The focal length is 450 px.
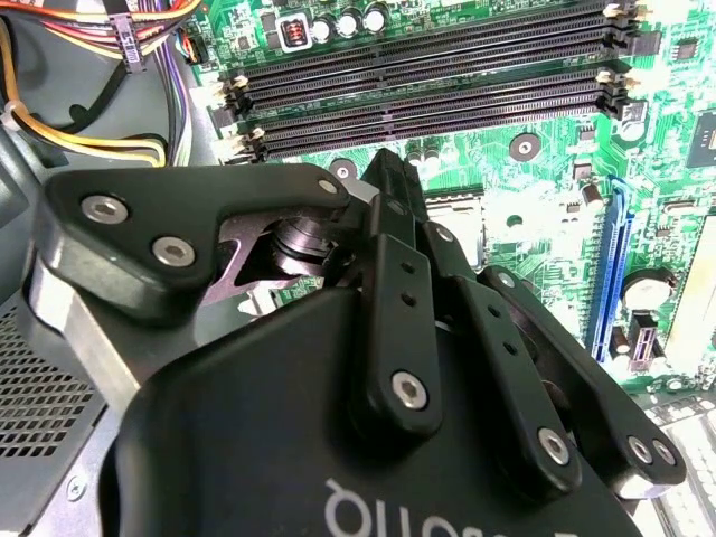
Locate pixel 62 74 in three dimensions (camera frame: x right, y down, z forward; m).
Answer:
(-0.127, -0.083, 0.189)

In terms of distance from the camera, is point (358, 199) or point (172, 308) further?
point (358, 199)

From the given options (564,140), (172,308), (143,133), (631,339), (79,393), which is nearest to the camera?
(172,308)

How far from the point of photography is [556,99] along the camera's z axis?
16.0cm

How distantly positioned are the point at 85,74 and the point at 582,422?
8.76 inches

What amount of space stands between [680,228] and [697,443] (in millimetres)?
130

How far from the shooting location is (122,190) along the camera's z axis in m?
0.079

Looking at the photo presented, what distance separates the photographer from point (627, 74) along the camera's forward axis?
0.145 meters

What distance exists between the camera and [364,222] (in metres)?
0.128

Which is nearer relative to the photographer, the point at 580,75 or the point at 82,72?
the point at 580,75

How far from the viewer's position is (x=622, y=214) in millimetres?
175

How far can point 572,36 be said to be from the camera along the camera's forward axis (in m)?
0.147

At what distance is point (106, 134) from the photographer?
0.205 m

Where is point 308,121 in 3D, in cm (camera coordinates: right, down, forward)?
(-1.9, -5.8, 17.6)

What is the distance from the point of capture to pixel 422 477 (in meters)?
0.066

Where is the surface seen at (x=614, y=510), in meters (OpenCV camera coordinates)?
(0.047, 0.044, 0.079)

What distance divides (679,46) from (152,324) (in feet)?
0.602

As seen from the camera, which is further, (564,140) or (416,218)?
(564,140)

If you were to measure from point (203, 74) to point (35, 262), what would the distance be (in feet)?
0.409

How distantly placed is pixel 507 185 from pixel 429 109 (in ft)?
0.161

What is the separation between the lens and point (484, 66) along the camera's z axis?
6.15 inches

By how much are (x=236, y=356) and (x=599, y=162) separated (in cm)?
17.0

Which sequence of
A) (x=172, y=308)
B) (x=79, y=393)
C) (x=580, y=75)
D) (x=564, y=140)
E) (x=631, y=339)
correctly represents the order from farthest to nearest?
(x=631, y=339) > (x=564, y=140) > (x=580, y=75) > (x=79, y=393) > (x=172, y=308)
